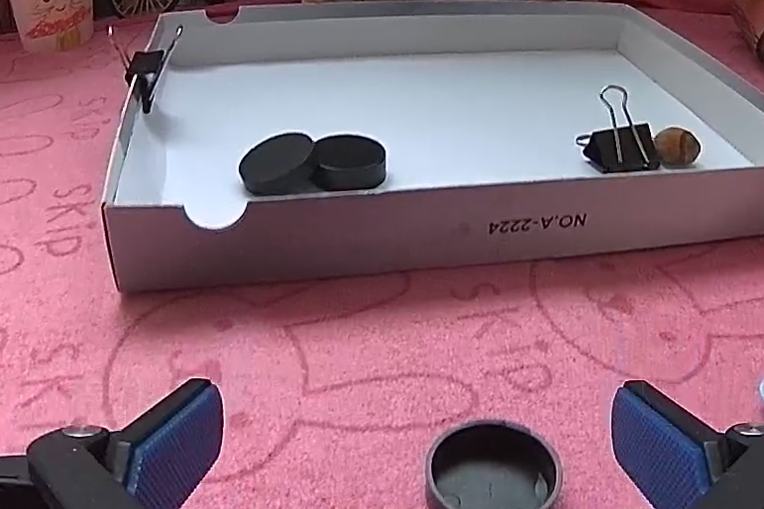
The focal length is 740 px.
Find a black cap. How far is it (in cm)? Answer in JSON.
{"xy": [490, 470], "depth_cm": 18.6}
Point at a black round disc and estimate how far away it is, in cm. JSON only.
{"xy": [275, 166], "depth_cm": 30.0}
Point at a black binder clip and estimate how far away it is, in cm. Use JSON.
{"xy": [611, 149], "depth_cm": 34.2}
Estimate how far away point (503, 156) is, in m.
0.348
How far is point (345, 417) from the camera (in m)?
0.206
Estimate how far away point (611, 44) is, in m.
0.491
